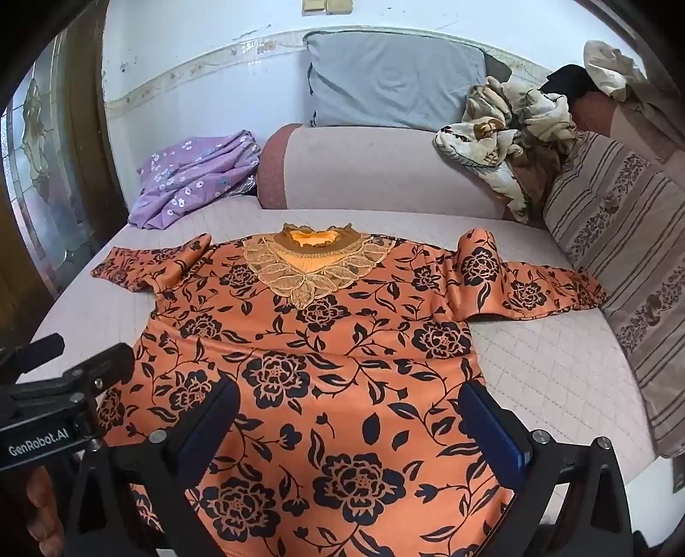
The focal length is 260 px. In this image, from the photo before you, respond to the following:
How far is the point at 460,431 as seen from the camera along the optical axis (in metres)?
0.23

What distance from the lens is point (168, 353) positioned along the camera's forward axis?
0.29 m

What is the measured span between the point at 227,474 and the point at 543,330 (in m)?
0.46

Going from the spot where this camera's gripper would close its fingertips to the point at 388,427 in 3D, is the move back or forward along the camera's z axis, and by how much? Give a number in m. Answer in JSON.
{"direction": "forward", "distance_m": 0.106}

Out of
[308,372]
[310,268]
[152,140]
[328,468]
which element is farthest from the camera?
[152,140]

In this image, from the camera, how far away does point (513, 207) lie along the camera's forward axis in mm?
607

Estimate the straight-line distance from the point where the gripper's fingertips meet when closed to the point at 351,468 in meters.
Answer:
0.14

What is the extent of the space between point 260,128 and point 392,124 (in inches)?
19.30

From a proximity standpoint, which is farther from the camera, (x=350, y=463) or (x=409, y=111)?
(x=409, y=111)

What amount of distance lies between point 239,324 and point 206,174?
54.6 cm

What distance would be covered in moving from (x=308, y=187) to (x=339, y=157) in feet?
0.38

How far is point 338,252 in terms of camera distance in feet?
1.54

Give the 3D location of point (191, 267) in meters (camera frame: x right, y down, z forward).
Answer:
(-0.287, -0.063, 0.426)

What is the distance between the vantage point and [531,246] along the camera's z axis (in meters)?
0.53

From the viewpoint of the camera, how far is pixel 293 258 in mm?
459

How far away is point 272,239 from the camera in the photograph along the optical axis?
0.50 meters

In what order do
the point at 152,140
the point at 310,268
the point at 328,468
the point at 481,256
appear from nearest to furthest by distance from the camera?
1. the point at 328,468
2. the point at 481,256
3. the point at 310,268
4. the point at 152,140

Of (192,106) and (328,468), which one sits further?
(192,106)

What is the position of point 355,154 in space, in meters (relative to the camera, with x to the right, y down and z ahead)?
(0.026, -0.383, 0.615)

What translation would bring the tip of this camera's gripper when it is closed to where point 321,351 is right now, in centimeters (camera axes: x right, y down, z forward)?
(-3.1, 2.5, 18.5)

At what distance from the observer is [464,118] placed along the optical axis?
0.59 m

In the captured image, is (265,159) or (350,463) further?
(265,159)

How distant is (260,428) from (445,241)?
0.49 meters

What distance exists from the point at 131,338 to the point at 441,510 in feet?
1.55

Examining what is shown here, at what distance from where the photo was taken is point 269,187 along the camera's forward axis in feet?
2.17

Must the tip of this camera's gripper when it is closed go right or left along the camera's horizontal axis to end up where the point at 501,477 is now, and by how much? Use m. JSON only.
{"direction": "right", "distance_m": 0.051}

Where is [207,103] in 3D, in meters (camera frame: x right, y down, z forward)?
(-0.540, -0.771, 0.704)
